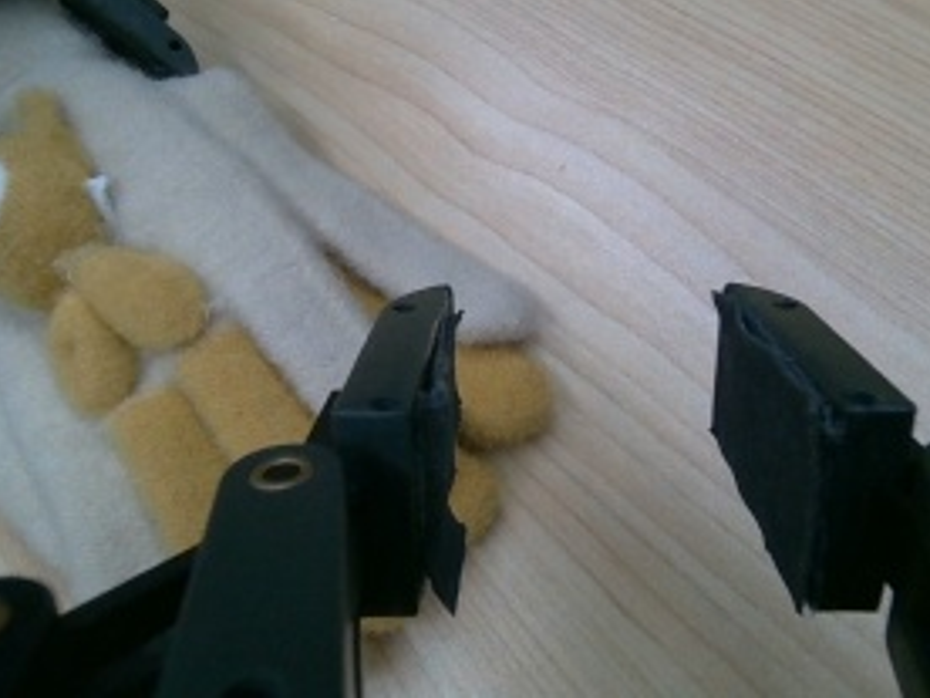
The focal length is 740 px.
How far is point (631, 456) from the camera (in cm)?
15.3
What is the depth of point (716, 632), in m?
0.136
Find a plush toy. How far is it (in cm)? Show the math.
Location: (166, 257)
Opposite edges: (9, 516), (291, 142)
Span in the image = sqrt((291 - 9)^2 + (516 - 142)^2) = 468 px
True span: about 9.9 cm
Depth = focal length * true span / span in the image = 740 * 9.9 / 468 = 15.7 cm
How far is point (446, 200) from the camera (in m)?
0.187
